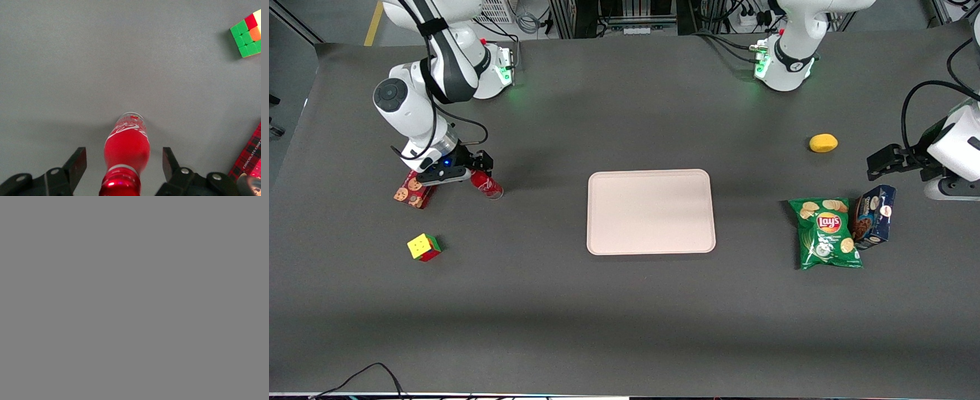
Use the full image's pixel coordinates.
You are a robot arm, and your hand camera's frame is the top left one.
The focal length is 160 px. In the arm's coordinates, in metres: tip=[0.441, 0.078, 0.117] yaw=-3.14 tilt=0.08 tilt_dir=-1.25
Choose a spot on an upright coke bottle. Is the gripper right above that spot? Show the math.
Upright coke bottle: at (127, 151)
Where the gripper would land: (122, 152)
Error right in the picture ≈ 0.006 m
Error up in the picture ≈ 0.004 m
Picture right, in the arm's axes = (cos(yaw), sin(yaw)) = (cos(-3.14), sin(-3.14)) = (-1.000, -0.002)
Picture up, in the arm's axes = (-sin(yaw), cos(yaw)) = (0.002, -1.000)
Move = error right × picture right + error up × picture up = 0.006 × (-1.000, -0.002) + 0.004 × (0.002, -1.000) = (-0.006, -0.004) m
New position = tip + move = (0.441, 0.078) + (-0.006, -0.004) = (0.435, 0.074) m
Distance to move = √((-0.006)² + (-0.004)²) = 0.007 m
Lined up (within 0.02 m)? 0.007 < 0.02, so yes
